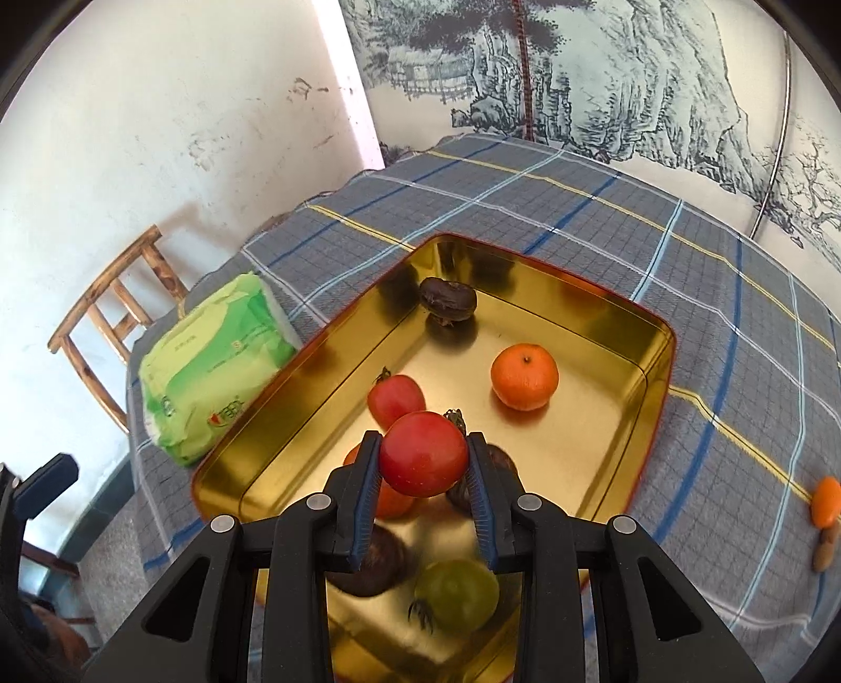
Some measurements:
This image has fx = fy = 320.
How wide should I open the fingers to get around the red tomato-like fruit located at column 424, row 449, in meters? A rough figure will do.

0.03m

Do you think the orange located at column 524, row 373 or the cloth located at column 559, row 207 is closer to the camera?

the orange

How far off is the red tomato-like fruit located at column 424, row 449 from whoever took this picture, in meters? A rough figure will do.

0.10m

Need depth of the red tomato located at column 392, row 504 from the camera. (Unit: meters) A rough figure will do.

0.14m

